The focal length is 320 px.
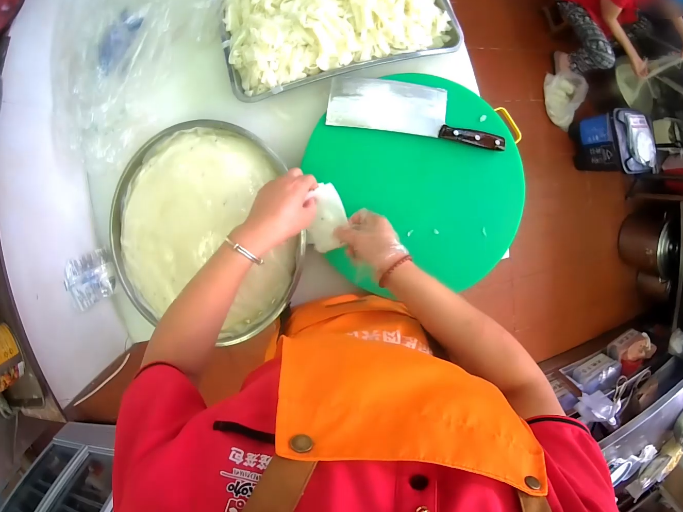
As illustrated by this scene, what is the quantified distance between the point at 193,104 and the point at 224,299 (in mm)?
413

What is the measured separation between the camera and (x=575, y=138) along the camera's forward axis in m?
1.161

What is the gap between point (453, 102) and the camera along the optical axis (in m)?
0.498

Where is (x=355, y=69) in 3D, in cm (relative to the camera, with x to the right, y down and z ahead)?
(1.6, -32.8, 48.9)

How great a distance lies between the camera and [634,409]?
830 millimetres

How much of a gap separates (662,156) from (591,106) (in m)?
0.608

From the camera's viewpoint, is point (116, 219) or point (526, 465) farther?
point (116, 219)

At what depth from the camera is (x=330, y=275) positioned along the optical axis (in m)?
0.595

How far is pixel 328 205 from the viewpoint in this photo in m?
0.487

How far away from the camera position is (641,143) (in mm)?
822

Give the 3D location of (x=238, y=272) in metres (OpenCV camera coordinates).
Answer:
(-0.132, 0.020, 0.389)

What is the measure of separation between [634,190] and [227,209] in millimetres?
2158

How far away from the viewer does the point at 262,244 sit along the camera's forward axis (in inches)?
15.76

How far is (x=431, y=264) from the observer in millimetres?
558

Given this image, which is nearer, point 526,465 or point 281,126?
point 526,465

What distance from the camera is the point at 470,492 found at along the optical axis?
152 millimetres

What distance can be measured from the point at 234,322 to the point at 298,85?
0.448 m

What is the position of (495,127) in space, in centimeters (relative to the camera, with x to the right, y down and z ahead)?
(27.6, -24.1, 49.7)

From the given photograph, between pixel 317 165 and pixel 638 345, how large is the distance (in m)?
1.829

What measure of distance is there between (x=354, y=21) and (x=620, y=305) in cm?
192.0
